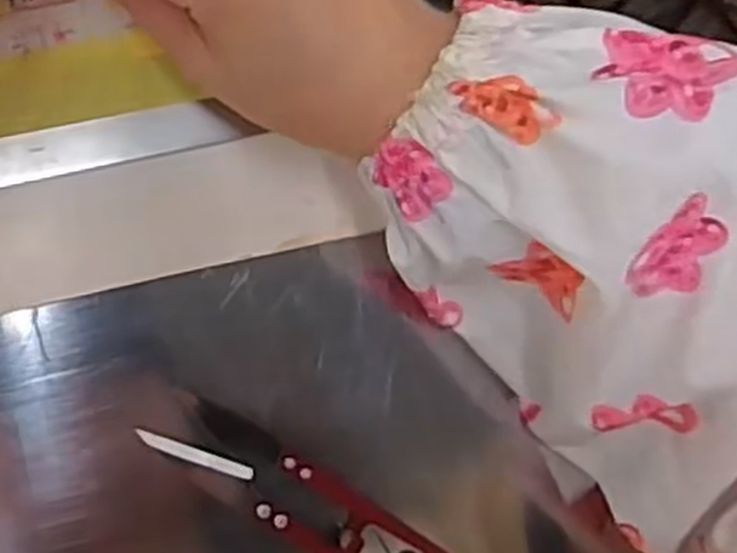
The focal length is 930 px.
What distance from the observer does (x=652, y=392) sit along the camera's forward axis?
0.28m

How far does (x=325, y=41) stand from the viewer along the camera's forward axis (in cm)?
23.9

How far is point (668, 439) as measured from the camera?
0.986ft

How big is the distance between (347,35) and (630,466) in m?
0.17

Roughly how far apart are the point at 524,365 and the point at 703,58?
10.4 centimetres

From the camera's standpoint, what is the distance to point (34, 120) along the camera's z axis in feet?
0.87

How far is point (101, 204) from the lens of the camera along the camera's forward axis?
0.881ft

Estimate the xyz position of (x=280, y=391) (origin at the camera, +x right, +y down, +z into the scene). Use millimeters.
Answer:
(-28, 36, 295)

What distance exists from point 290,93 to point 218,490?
0.12 m

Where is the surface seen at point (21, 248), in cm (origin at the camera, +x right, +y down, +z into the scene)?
(-10.2, -0.8, 26.2)

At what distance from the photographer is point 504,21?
258mm

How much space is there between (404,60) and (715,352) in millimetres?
110

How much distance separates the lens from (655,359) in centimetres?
27.2

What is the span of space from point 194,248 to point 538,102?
4.22 inches

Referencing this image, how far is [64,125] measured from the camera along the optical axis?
268 millimetres

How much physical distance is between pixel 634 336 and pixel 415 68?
0.09 meters

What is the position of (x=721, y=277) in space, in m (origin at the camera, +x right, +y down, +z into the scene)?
(0.087, 0.000, 0.262)

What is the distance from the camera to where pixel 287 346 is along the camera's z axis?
0.30m
